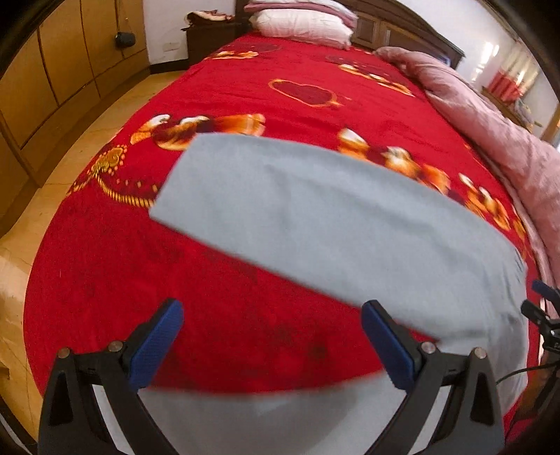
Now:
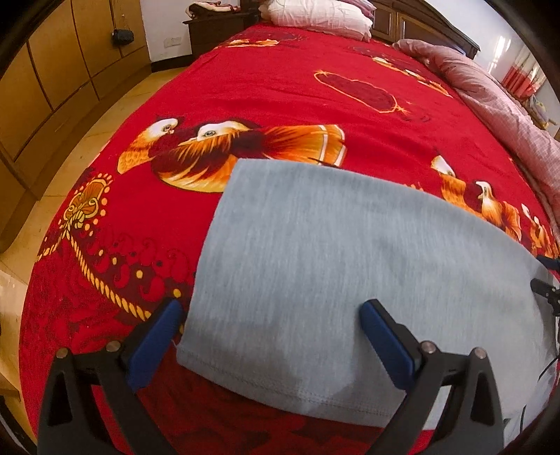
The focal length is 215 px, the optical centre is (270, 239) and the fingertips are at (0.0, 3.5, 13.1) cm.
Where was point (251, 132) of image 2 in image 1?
[209, 120]
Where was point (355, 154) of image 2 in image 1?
[271, 130]
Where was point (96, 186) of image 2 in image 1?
[116, 151]
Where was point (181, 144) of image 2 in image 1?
[170, 128]
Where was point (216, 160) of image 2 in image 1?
[188, 135]
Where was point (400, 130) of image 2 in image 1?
[319, 116]
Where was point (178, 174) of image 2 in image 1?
[167, 142]
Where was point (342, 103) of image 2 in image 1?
[279, 101]
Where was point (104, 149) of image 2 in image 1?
[119, 132]
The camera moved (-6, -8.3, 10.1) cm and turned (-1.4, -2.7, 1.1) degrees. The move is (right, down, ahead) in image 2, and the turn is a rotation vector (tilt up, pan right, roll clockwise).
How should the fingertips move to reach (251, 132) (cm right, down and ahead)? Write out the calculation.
In image 1: (209, 120)
Lens distortion: too large to triangulate
Estimated depth ~ 14.5 cm
Right of the camera ~ -1.5 cm
Down from the camera ~ -7.9 cm
From the fingertips = (right, down, depth) - fingertips = (-1.5, -7.9, 14.5) - (0.0, 3.5, 13.1) = (-1.5, -11.4, 1.4) cm
Between the fingers? no
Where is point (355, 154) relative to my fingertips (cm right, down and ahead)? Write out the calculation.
In image 1: (271, 130)
Lens distortion: too large to triangulate
Estimated depth ~ 15.5 cm
Right of the camera ~ 6.8 cm
Down from the camera ~ -6.9 cm
From the fingertips = (right, down, depth) - fingertips = (6.8, -6.9, 15.5) - (0.0, 3.5, 13.1) = (6.8, -10.4, 2.4) cm
Between the fingers? no
